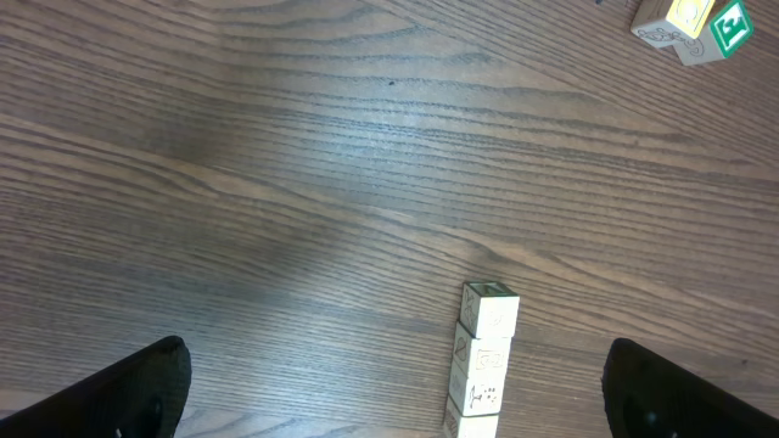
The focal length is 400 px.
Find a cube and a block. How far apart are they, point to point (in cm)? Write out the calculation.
Cube: pixel (728, 29), depth: about 26.7 cm
Block: pixel (491, 302), depth: about 26.7 cm
Offset in the image plane: about 24.6 cm
Depth offset = 26.7 - 26.7 = 0.0 cm
Total distance = sqrt(offset in the image plane^2 + depth offset^2) = sqrt(24.6^2 + 0.0^2) = 24.6 cm
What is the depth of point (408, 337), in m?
0.29
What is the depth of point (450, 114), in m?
0.27
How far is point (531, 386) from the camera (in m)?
0.33
